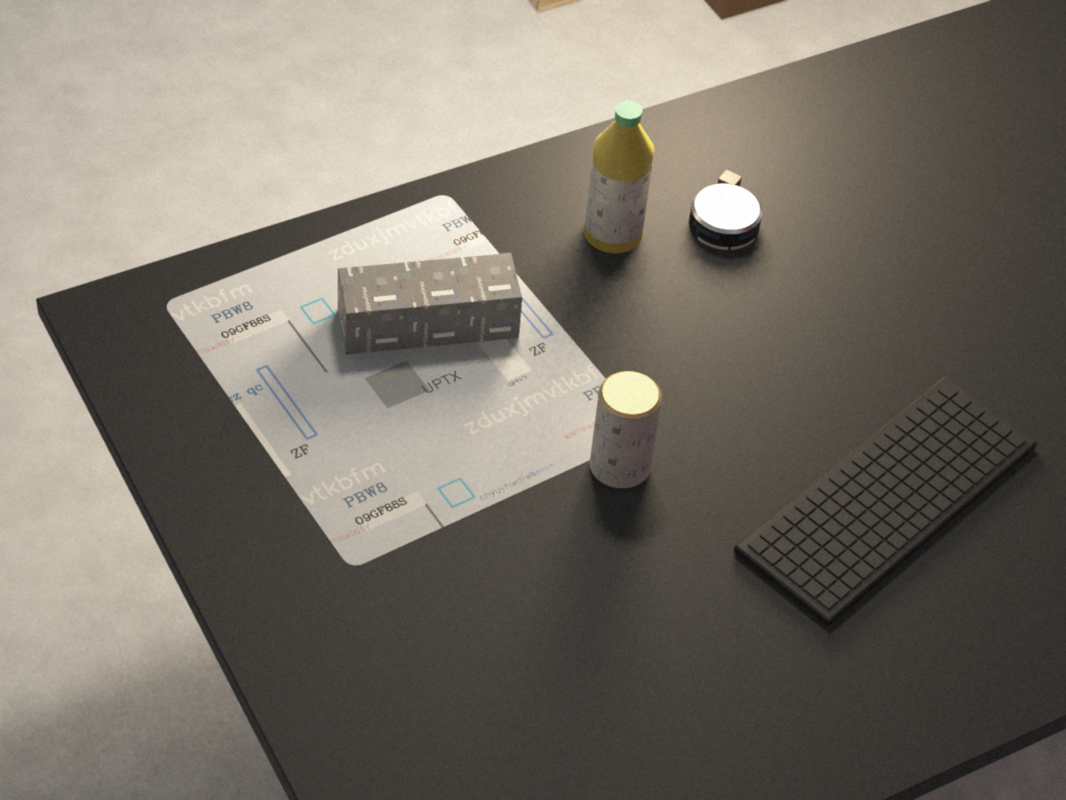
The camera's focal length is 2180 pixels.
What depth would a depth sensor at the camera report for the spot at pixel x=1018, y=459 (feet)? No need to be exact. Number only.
8
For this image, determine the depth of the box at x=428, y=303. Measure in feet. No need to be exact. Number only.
8
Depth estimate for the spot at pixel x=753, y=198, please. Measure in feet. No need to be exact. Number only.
9
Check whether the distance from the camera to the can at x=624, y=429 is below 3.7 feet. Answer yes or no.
No.
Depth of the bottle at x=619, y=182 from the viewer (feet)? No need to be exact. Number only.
8
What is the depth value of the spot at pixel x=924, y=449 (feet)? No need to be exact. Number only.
8
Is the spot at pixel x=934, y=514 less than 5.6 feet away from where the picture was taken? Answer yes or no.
No.
